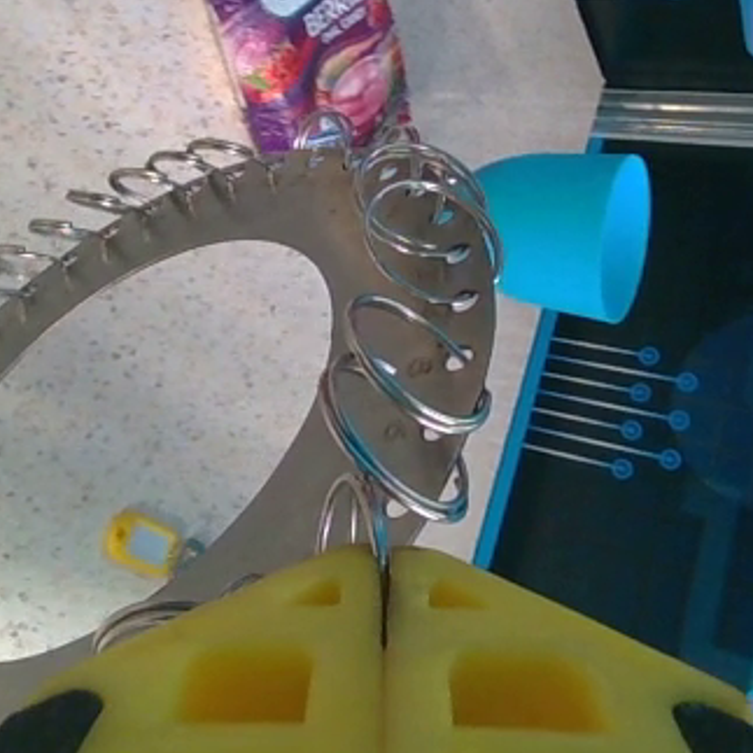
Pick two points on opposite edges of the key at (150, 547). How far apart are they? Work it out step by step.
True size ≈ 2.5 cm
Edges: (139, 571), (164, 521)
Size in the image = √((164 − 139)² + (571 − 521)²) = 56 px
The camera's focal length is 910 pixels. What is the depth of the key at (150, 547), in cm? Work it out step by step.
Depth = focal length × true size ÷ size in the image = 910 × 2.5 ÷ 56 = 40.6 cm
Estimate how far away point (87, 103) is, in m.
0.359
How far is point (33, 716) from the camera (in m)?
0.061
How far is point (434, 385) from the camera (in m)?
0.126
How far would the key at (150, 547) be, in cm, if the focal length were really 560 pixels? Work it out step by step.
Depth = focal length × true size ÷ size in the image = 560 × 2.5 ÷ 56 = 25.0 cm
